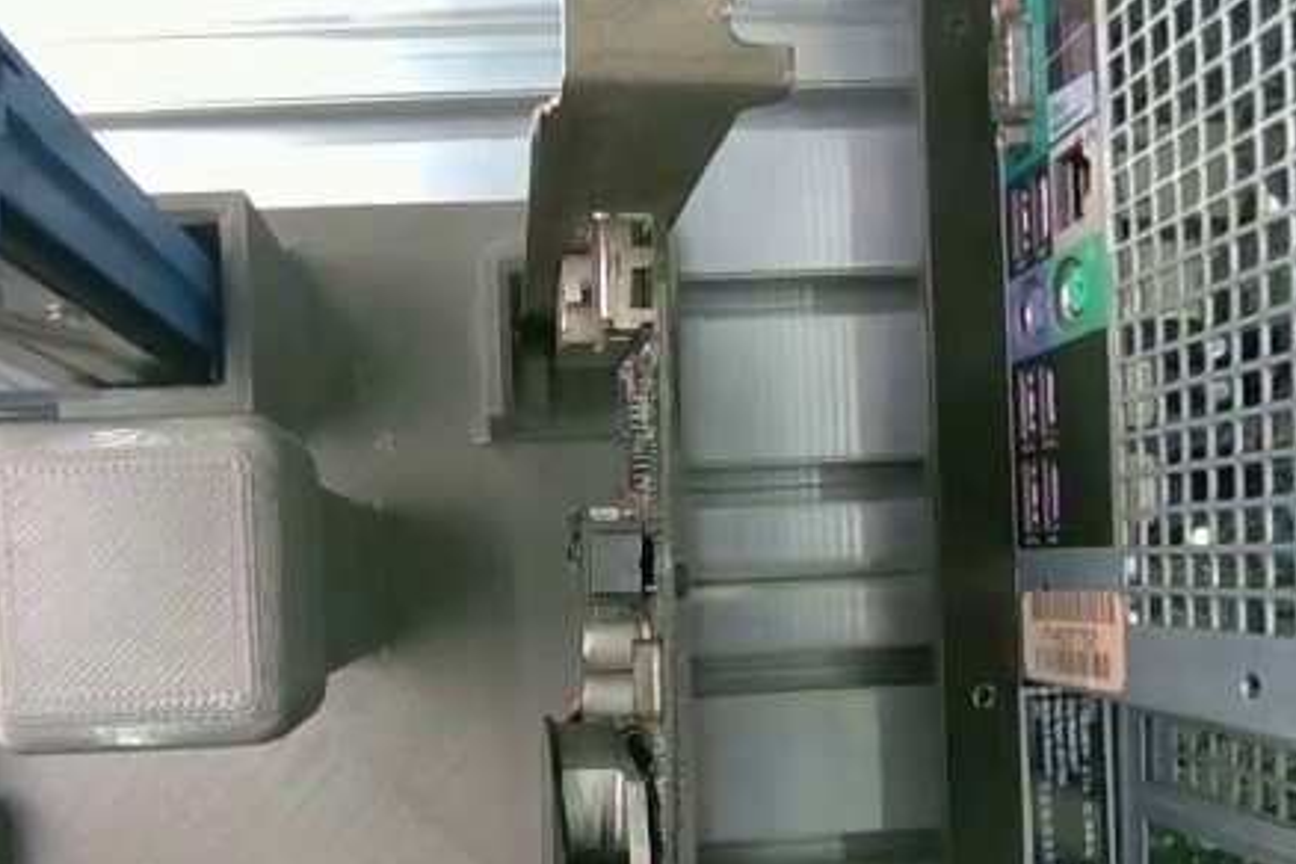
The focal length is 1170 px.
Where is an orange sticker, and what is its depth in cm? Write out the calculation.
Location: (1072, 634)
Edges: (1070, 689), (1075, 594)
Size in the image = √((1075 - 1070)² + (689 - 594)²) = 95 px
Physical size ≈ 1.7 cm
Distance from the camera = focal length × physical size / size in the image = 1170 × 1.7 / 95 = 20.9 cm
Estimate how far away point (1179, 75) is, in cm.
17.0
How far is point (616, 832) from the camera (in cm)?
13.7
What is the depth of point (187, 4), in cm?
24.2
